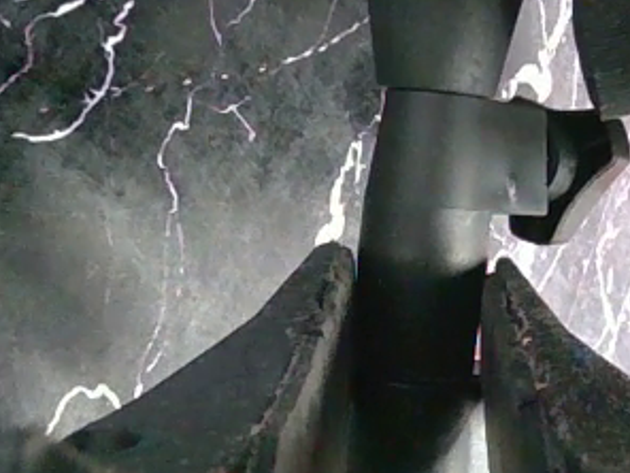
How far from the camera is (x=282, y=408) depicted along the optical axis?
0.287 ft

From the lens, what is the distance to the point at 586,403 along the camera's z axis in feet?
0.280

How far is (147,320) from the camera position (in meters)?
0.203

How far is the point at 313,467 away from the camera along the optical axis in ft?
0.326

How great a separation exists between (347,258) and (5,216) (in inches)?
2.73

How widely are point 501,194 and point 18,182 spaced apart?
96mm

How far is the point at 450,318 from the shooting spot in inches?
5.07

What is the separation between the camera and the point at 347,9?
25.2 cm

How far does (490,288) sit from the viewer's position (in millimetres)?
127

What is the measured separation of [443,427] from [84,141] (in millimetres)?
99

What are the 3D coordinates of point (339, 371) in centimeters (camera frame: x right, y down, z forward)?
(0.4, 1.8, 12.4)

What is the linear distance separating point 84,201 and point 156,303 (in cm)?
2.8

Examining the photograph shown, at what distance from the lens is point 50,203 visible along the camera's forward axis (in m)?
0.185

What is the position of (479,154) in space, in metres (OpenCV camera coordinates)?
(0.024, -0.012, 0.128)

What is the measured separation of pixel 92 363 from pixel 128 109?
0.052 m

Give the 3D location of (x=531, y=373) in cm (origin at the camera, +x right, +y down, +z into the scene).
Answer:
(2.2, 1.4, 9.4)

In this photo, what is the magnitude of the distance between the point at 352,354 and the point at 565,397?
0.154 feet

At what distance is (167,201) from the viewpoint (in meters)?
0.206
